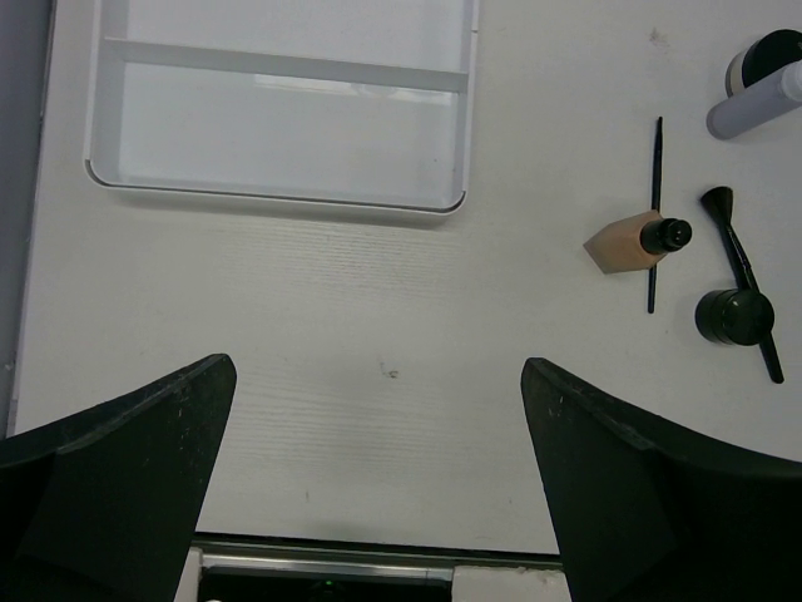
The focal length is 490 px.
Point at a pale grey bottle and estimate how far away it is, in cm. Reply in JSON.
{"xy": [775, 94], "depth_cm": 34.3}
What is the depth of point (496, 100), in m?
0.393
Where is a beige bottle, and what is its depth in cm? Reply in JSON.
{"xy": [633, 243], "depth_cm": 33.6}
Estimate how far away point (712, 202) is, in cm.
39.7
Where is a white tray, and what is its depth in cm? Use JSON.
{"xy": [296, 100], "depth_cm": 37.8}
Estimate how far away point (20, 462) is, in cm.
6.8
